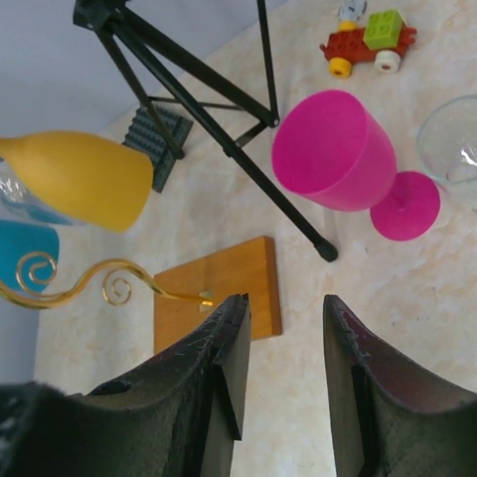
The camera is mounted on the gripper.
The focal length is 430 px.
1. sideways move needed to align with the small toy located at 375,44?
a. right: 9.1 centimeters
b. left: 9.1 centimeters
a
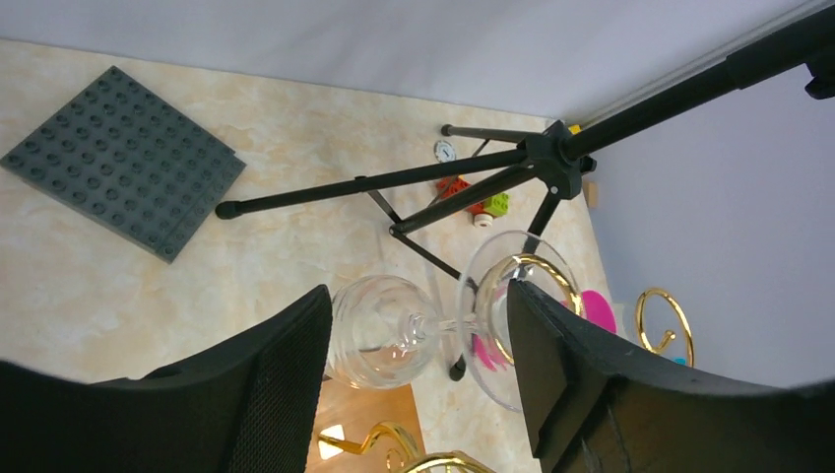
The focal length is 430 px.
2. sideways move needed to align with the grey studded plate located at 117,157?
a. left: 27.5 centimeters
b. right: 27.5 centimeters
a
